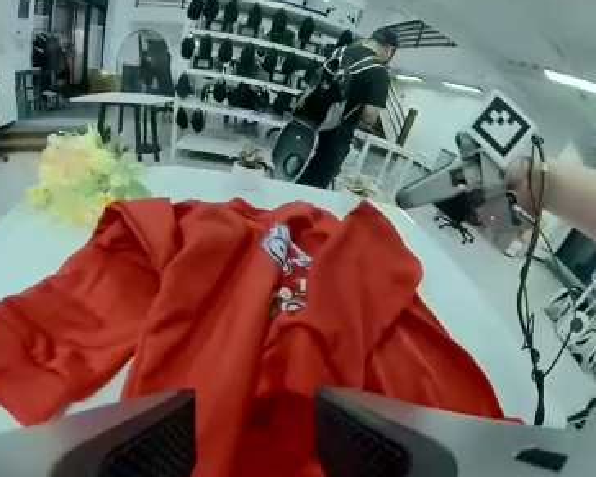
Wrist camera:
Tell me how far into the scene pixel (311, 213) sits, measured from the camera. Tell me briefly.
The camera is separated from pixel (311, 213) by 39.0 cm.
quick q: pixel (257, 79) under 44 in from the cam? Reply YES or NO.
NO.
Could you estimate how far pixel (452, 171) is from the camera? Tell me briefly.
The estimated depth of pixel (452, 171) from the camera is 28.3 cm.
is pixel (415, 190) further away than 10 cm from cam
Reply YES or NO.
YES.
